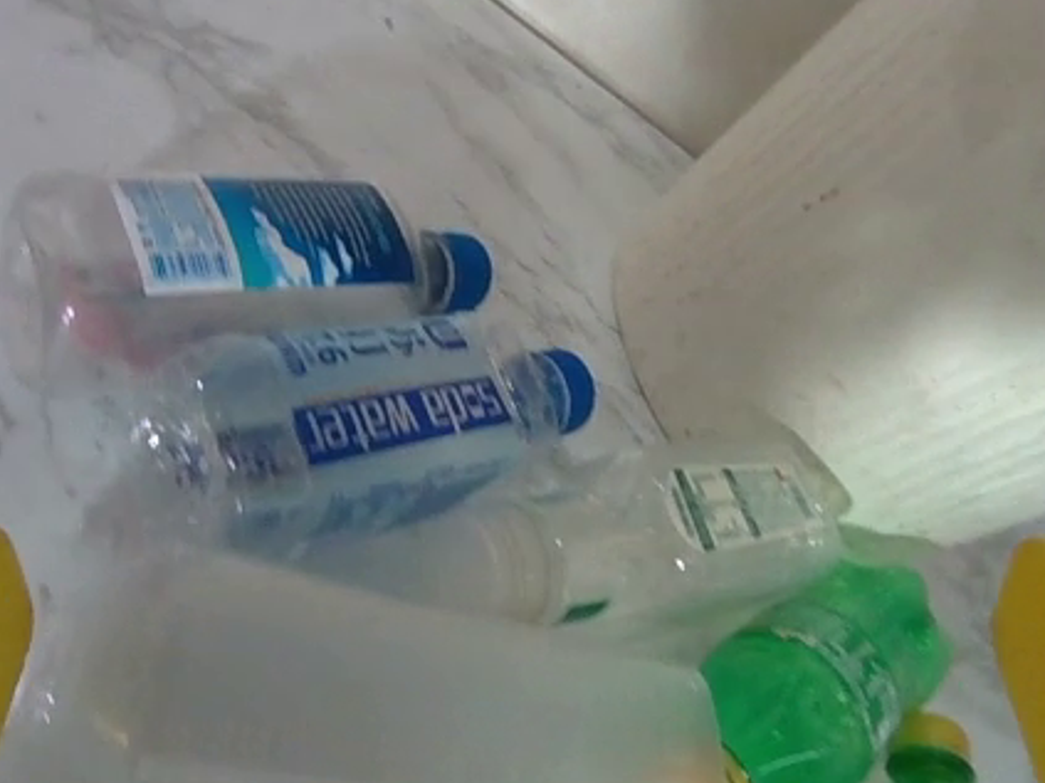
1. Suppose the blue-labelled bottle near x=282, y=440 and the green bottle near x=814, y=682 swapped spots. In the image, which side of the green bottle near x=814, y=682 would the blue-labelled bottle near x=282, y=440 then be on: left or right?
right
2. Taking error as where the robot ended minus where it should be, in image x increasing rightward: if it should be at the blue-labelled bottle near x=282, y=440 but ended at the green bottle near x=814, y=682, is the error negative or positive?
positive
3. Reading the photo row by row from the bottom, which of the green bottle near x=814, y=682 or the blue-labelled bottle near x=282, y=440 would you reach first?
the green bottle
